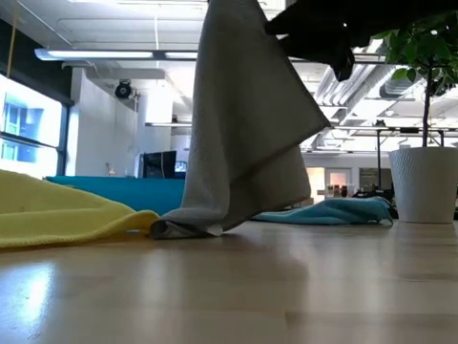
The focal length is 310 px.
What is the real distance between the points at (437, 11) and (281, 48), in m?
0.161
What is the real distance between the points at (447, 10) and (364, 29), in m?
0.091
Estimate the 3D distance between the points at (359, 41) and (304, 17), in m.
0.072
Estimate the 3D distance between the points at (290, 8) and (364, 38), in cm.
8.4
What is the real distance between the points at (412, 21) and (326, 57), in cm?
9.2
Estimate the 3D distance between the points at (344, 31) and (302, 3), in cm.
6.2
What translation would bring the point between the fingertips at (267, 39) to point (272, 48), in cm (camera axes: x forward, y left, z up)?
1.3, -0.6, -0.4
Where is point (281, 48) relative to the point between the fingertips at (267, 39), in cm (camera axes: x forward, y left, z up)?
1.1, -1.6, -0.5
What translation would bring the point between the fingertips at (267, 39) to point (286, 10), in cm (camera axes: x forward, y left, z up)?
-2.4, -1.8, 1.9
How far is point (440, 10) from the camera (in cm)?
31.6
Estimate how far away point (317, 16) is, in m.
0.292
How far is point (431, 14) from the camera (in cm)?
31.8
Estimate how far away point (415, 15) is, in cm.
31.2
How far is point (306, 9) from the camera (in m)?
0.302
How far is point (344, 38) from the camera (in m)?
0.345
